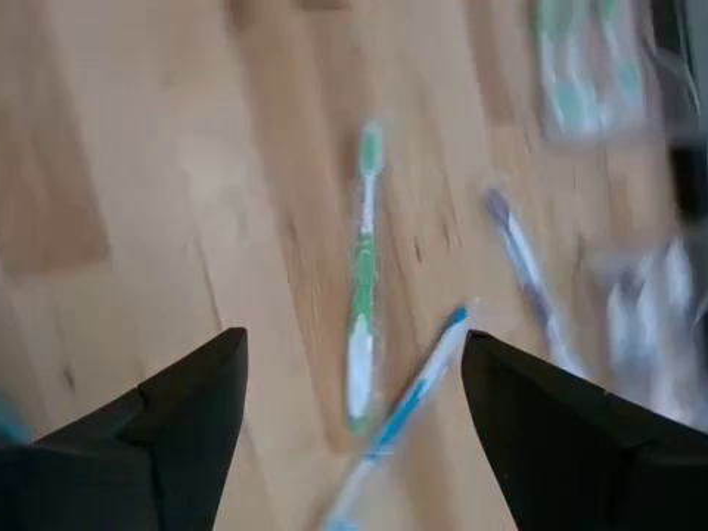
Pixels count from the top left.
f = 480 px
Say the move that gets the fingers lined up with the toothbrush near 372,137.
Right: 1.1 inches and up: 1.1 inches.

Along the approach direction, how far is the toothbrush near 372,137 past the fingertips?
8.2 inches.

